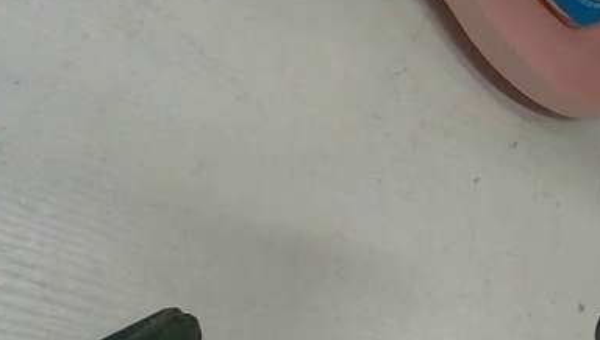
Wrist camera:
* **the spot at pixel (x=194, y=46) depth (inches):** 10
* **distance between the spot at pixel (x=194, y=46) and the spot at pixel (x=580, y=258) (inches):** 8
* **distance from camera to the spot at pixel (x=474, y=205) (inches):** 11
